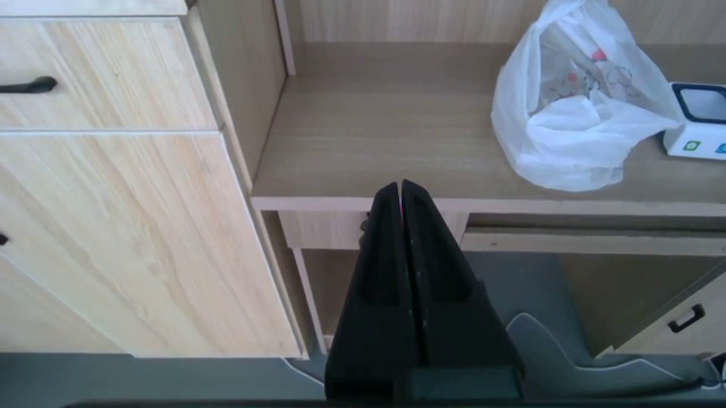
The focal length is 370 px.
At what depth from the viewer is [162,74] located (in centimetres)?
35.7

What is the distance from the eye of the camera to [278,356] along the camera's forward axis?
92.3 centimetres

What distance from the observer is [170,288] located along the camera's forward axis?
2.188 feet

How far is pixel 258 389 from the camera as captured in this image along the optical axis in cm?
94.8

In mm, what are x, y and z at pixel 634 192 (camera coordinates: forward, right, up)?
(512, 367, 31)

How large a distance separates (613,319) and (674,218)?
459mm

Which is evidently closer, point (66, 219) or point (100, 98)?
point (100, 98)

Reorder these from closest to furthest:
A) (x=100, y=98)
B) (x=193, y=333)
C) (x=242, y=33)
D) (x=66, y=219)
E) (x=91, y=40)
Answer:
(x=91, y=40) < (x=100, y=98) < (x=242, y=33) < (x=66, y=219) < (x=193, y=333)

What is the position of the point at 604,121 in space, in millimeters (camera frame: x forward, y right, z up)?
(470, 299, 117)

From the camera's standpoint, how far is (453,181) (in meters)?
0.515

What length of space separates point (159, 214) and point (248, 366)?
61.3 centimetres

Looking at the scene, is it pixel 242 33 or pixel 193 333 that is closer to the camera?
pixel 242 33

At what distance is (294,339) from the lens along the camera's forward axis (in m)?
0.845

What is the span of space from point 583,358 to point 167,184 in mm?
1085

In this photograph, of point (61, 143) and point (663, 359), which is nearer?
point (61, 143)

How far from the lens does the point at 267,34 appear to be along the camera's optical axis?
0.559 meters

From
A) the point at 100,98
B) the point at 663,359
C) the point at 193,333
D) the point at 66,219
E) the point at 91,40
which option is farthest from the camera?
the point at 663,359

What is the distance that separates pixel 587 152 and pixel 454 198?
6.85 inches

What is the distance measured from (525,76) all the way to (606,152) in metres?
0.142

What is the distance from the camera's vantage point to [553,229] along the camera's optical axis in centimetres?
57.7

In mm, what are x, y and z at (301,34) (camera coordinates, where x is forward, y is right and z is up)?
(725, -127, 352)

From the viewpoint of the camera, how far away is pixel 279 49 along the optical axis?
2.071 ft

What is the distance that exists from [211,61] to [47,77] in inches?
6.28
